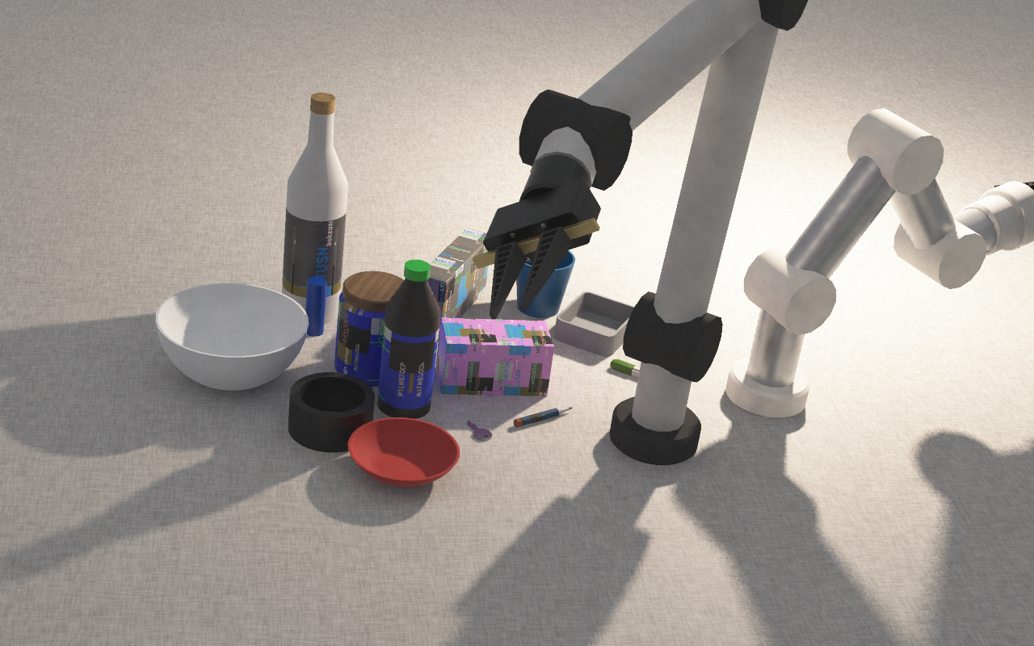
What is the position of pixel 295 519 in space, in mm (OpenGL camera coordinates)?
(-237, -210, -1696)

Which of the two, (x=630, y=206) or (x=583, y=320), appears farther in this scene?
(x=630, y=206)

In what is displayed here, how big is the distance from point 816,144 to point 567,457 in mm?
1183

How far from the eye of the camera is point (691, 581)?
1682mm

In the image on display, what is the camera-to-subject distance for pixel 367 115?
106.47 inches

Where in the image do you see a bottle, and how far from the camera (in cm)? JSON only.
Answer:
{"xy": [409, 346], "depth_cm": 184.2}

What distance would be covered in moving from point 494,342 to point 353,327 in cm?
17.2

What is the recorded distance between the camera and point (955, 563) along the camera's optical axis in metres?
1.767

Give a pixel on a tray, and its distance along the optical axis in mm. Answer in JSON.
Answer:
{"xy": [593, 324], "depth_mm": 2147}

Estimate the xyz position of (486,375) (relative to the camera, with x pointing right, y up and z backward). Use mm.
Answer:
(-37, -64, -1946)

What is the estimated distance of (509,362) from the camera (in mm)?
1942

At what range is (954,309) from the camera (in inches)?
91.35

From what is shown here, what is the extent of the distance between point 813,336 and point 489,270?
0.463m

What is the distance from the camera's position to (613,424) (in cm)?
188.8

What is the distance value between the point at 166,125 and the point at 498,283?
1278mm

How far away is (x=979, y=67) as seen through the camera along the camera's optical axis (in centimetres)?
333.0

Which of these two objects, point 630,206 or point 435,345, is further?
point 630,206

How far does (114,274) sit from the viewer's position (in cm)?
211.8

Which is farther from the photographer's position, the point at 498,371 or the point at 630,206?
the point at 630,206
